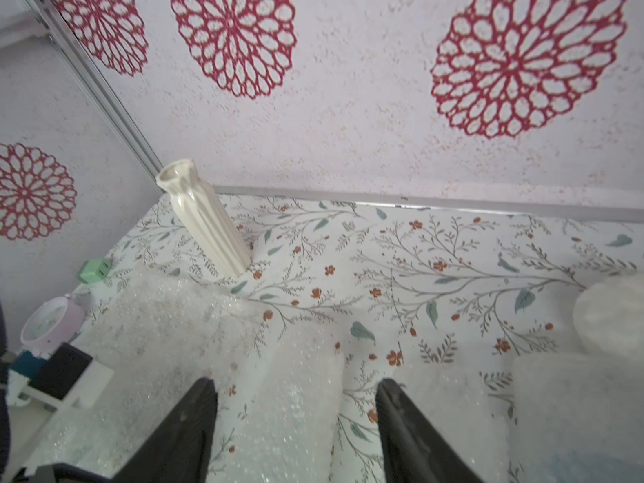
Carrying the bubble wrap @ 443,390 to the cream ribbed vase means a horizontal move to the left in the frame.
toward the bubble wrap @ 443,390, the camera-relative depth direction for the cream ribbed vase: closer
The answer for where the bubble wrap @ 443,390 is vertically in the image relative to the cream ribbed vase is down.
